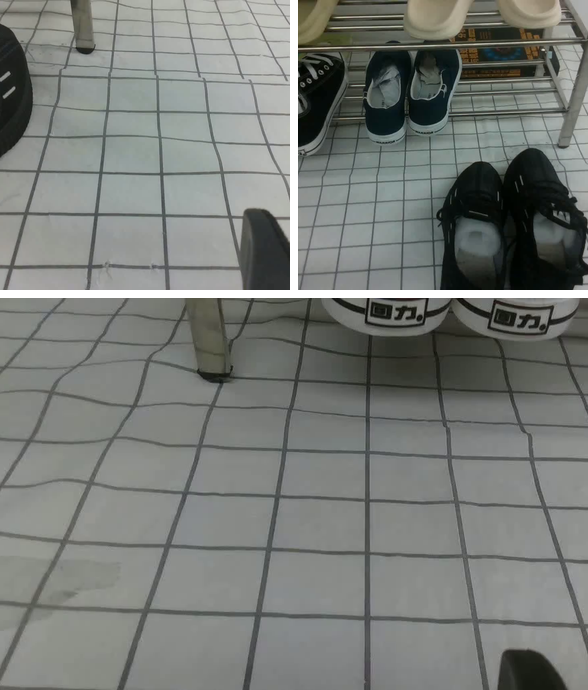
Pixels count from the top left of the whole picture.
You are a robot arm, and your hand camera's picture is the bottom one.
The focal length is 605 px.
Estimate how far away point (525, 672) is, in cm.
10.4
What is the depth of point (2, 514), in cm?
32.6
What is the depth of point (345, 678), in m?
0.261
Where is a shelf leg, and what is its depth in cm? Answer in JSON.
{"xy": [213, 345], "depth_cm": 41.0}
